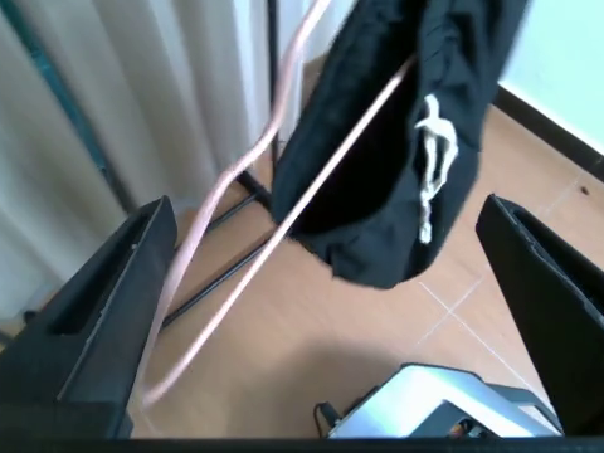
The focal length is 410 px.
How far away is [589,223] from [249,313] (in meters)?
1.20

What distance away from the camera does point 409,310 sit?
122.7 centimetres

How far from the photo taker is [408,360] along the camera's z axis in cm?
115.5

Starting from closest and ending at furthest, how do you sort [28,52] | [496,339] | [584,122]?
[28,52] → [496,339] → [584,122]

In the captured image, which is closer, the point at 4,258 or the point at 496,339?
the point at 4,258

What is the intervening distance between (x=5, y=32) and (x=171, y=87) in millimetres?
340

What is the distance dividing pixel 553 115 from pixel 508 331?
33.45 inches

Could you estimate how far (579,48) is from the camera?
52.30 inches

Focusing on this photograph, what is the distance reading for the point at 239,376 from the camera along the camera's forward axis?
3.653 ft

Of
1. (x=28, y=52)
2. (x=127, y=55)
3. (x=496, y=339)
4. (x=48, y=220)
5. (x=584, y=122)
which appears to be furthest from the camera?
(x=584, y=122)

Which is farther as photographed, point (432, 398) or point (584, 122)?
point (584, 122)

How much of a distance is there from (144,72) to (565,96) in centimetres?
139.9

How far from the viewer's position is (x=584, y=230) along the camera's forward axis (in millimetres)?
1398

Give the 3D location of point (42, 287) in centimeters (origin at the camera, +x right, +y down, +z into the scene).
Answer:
(-74.4, 17.4, 115.9)

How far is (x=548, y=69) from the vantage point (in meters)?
1.44

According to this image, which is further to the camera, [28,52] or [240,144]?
[240,144]

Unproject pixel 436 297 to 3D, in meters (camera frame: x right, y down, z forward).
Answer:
(0.407, 0.216, 1.253)

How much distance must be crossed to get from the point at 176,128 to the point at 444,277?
90.4cm

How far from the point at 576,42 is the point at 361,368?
1.24m

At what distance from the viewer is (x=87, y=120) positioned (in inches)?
33.09

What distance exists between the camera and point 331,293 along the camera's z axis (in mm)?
1243

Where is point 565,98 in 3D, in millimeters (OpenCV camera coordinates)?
(934, -454, 1452)

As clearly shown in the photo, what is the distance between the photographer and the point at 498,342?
3.926 feet
